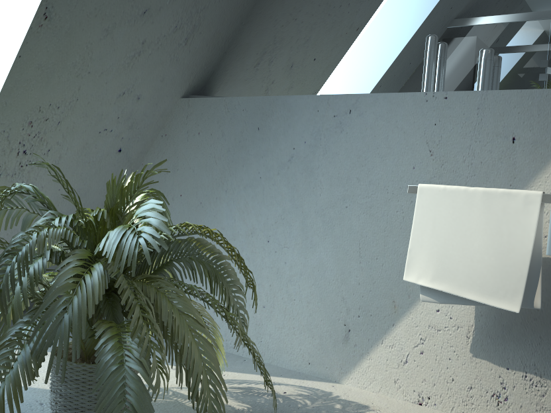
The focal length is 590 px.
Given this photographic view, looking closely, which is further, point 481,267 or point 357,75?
point 357,75

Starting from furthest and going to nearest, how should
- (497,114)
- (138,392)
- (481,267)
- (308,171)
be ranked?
(308,171) > (497,114) > (481,267) > (138,392)

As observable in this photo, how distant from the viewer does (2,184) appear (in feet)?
8.36

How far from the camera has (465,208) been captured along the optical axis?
202 centimetres

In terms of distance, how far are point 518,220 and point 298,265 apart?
99 cm

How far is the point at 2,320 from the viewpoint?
1.52m

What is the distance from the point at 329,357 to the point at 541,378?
832mm

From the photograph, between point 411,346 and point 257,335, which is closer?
point 411,346

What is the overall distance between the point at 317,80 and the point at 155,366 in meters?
1.67

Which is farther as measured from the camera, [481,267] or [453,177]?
[453,177]

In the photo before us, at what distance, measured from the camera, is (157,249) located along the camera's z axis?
1.44 m

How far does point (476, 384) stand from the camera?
2.21 metres

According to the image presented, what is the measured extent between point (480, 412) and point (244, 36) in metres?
1.97

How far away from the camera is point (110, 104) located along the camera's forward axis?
2662 millimetres

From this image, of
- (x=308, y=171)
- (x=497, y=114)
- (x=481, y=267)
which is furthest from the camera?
(x=308, y=171)

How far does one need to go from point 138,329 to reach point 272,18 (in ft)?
6.07

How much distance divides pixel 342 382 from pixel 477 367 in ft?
1.87

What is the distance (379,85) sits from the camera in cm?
253

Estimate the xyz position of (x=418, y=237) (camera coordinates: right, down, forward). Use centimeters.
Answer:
(51, 11, 211)

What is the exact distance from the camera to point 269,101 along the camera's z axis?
2681 millimetres

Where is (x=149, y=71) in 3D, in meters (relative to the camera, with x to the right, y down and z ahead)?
(-0.58, -0.62, 2.69)

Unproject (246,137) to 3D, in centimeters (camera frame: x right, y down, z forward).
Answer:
(-14, -32, 275)

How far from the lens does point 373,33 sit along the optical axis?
254cm
